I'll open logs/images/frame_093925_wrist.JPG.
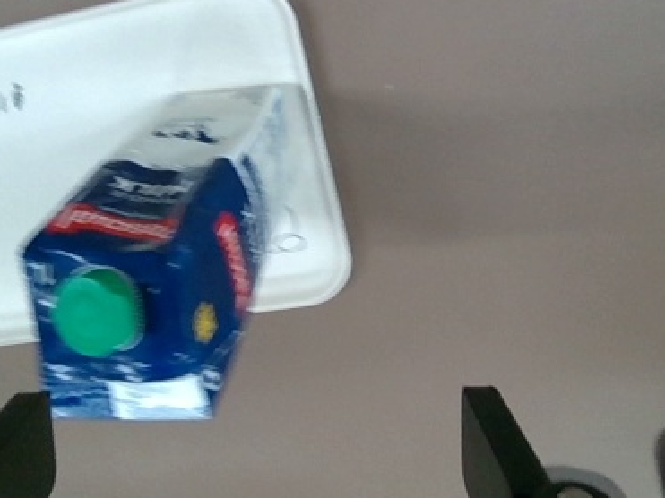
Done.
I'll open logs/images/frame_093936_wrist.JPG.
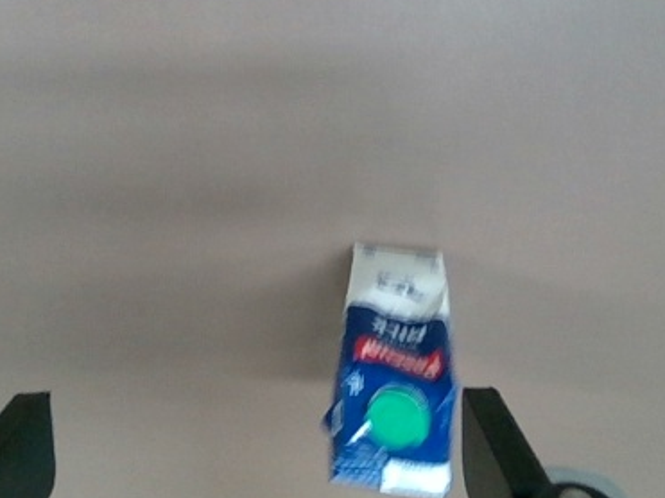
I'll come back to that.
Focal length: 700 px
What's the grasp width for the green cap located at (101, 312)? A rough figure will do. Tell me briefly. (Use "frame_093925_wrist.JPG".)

34 millimetres or so.

